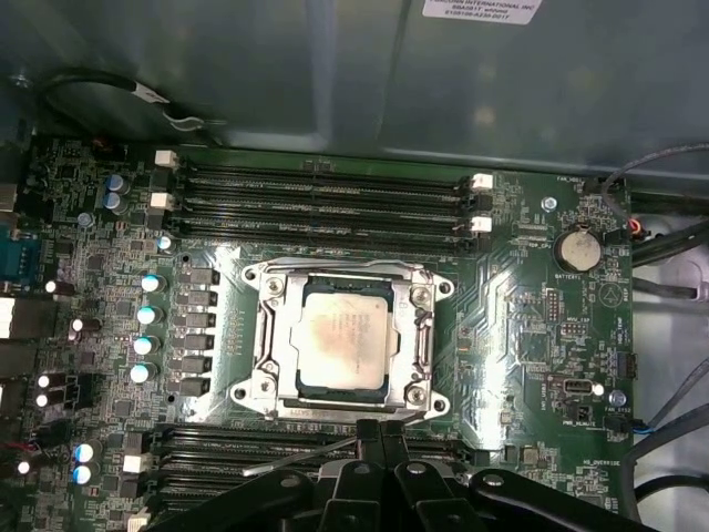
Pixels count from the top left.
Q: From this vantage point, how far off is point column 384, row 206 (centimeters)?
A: About 21.6 cm from the camera.
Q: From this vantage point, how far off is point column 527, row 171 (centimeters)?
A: About 22.5 cm from the camera.
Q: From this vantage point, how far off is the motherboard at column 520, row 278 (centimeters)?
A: About 21.7 cm from the camera.
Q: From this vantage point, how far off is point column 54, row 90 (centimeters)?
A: About 16.9 cm from the camera.
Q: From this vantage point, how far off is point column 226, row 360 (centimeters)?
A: About 20.6 cm from the camera.
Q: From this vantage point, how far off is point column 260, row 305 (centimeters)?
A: About 20.6 cm from the camera.
